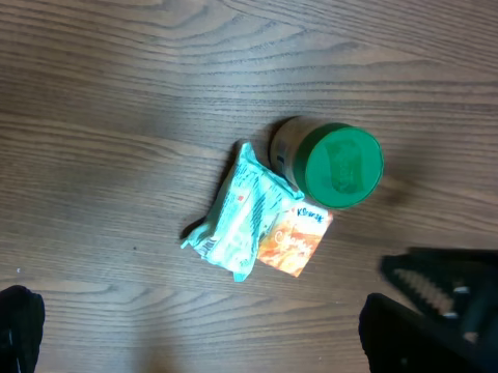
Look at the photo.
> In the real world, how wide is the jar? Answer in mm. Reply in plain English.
Width-wise, the jar comes in at 61 millimeters.
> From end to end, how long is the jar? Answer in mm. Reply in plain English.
From one end to the other, the jar is roughly 97 millimeters.
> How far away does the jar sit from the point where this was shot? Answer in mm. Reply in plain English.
The jar is at a depth of 254 millimeters.
